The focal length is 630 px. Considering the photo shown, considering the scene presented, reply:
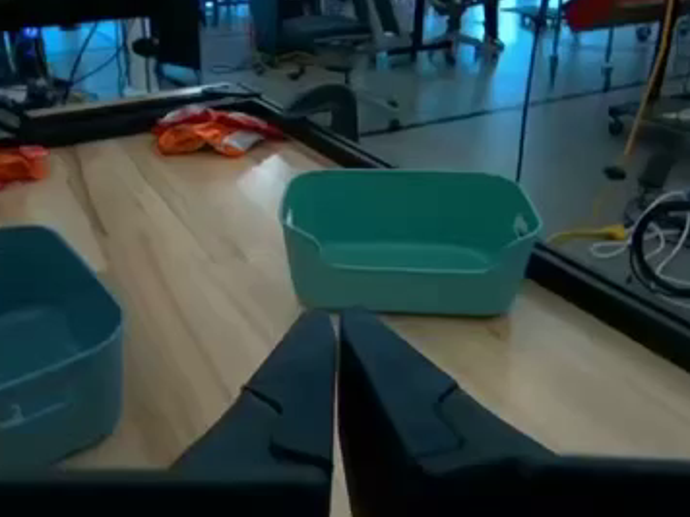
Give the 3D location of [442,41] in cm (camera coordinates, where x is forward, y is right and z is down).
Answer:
(415.0, 62.0, -140.7)

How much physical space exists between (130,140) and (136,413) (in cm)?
45.9

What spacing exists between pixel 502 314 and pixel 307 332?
1.062ft

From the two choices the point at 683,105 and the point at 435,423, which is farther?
the point at 683,105

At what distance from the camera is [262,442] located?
6.3 cm

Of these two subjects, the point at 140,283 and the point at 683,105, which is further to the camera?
the point at 683,105

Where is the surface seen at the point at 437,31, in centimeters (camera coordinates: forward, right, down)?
(435.4, 61.3, -154.4)

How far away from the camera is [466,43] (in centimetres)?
441.3

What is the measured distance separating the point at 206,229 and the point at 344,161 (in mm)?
181

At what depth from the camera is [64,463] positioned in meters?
0.280

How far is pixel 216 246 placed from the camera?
0.472 m

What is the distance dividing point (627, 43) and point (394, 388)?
5197mm

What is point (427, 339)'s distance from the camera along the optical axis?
0.376 metres

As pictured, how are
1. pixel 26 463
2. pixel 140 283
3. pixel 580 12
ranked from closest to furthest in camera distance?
pixel 26 463
pixel 140 283
pixel 580 12

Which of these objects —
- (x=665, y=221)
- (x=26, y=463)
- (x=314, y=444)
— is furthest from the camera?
(x=665, y=221)

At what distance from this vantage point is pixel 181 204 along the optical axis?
0.540m

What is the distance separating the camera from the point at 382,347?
0.091 metres

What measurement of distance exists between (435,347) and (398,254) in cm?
10.5

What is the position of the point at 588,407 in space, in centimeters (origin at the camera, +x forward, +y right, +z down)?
(33.2, 11.7, 7.3)

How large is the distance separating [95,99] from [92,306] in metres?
0.538

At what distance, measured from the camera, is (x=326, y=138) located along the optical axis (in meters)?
0.651

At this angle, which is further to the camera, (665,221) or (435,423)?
(665,221)

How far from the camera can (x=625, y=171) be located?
2.679m
